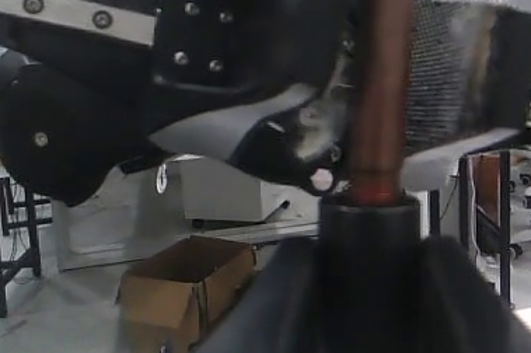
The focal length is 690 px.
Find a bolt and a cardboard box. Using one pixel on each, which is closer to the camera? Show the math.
Bolt: pixel (104, 18), depth ≈ 17.6 cm
Cardboard box: pixel (175, 292), depth ≈ 196.7 cm
Comparison: 17.6 < 196.7
Answer: bolt
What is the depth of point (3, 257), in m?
2.731
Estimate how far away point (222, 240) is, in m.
2.350
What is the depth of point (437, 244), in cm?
11.3
